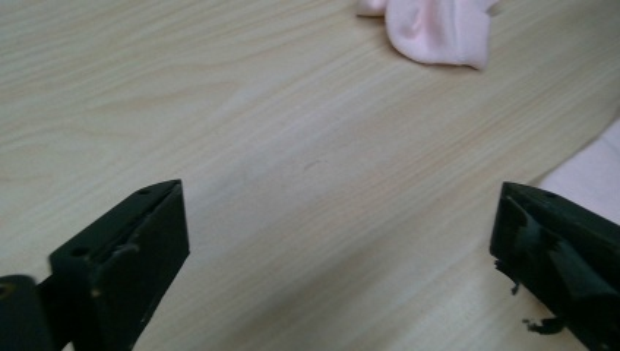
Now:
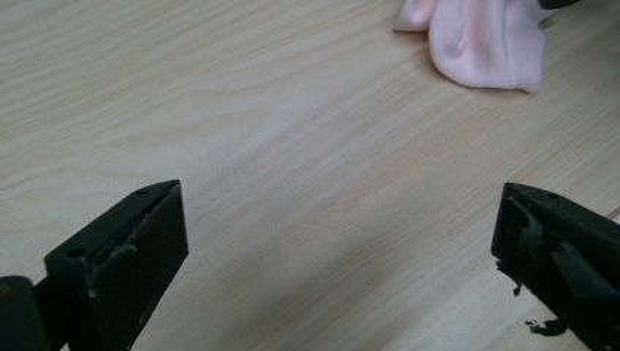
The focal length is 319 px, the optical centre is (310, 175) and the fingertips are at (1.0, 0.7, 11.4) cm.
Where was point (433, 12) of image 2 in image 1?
out of view
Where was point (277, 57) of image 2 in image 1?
[250, 37]
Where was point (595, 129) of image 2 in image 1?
[537, 101]
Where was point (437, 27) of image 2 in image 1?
[392, 9]
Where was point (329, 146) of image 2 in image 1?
[295, 112]
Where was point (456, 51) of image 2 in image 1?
[411, 32]
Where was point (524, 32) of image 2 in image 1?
[471, 15]
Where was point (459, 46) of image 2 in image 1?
[414, 27]
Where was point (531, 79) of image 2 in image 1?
[478, 56]
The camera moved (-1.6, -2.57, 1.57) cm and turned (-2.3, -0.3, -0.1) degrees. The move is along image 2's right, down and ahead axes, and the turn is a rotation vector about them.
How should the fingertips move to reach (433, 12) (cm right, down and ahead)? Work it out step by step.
Same point in image 1: out of view, so can't triangulate
Depth by eye ≈ 15.6 cm
Right of the camera ≈ 6.1 cm
Down from the camera ≈ -8.1 cm
Offset = (right, down, depth) − fingertips = (6.1, -8.1, 15.6) − (1.0, 0.7, 11.4) = (5.1, -8.8, 4.2) cm
Between the fingers? no
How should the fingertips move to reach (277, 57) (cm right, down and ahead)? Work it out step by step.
Same point in image 1: (250, 37)
Lens distortion: small
Without the rotation = (250, 37) rotated by (2.3, 0.3, 0.1) degrees = (251, 22)
Shift in y = 22 − 57 = -35 px
Pixels from centre = 22 − 175 = -153 px
Depth = (focal length × move down − pixels from centre × move ahead) / shift = (319 × (-2.57) − (-153) × 1.57) / (-35) = (-819.83 − (-240.21)) / (-35) = -579.62 / (-35) = 16.6 cm
Right of the camera = (x − centre x) × depth / focal length = (277 − 310) × 16.6 / 319 = -1.7 cm
Down from the camera = (y − centre y) × depth / focal length = (57 − 175) × 16.6 / 319 = -6.1 cm
Offset = (right, down, depth) − fingertips = (-1.7, -6.1, 16.6) − (1.0, 0.7, 11.4) = (-2.7, -6.8, 5.2) cm
Between the fingers? no
